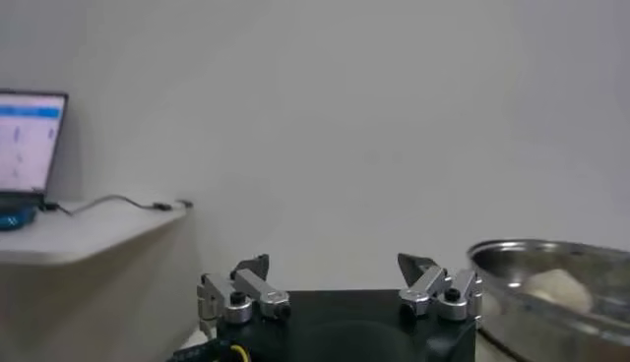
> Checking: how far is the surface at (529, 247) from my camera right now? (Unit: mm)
Roughly 492mm.
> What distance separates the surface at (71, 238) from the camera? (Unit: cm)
Roughly 46.7cm.
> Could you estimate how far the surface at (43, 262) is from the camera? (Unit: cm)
Maybe 40.5cm.
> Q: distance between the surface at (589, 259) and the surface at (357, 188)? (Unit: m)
Looks like 0.404m.
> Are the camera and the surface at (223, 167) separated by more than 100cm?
No
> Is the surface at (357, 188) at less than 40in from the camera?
Yes
